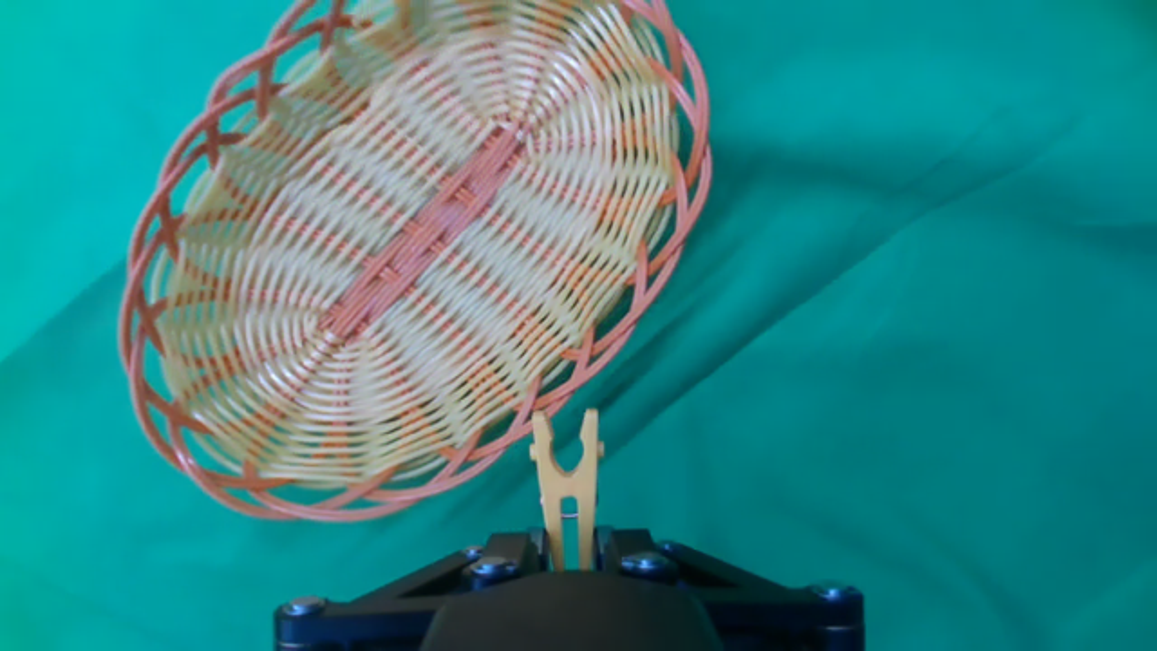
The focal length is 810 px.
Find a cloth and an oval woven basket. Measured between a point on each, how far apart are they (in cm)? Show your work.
Cloth: at (874, 395), depth ≈ 32.2 cm
Oval woven basket: at (423, 208), depth ≈ 29.5 cm
Difference in the image plane ≈ 18.6 cm
Depth difference = 32.2 - 29.5 = 2.7 cm
Distance = √(difference in the image plane² + depth difference²) = √(18.6² + 2.7²) = 18.8 cm
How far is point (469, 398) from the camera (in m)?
0.295
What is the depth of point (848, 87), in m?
0.304
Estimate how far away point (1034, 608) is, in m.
0.339
